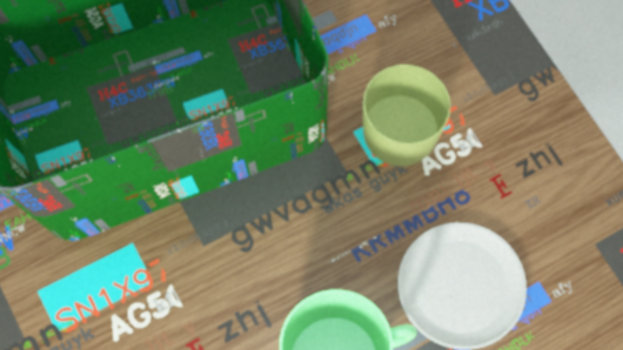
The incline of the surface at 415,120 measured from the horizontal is 0 degrees.
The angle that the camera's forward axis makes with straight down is 21 degrees.
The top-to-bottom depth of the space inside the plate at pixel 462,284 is 0.3 inches.
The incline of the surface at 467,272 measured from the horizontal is 0 degrees.
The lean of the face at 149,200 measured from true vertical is 0 degrees.
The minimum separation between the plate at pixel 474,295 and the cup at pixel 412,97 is 3.0 inches.
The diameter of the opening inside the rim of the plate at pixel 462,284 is 5.0 inches.
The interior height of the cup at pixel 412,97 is 2.3 inches.
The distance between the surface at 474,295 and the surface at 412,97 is 9.1 inches.
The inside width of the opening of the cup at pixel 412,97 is 3.4 inches.
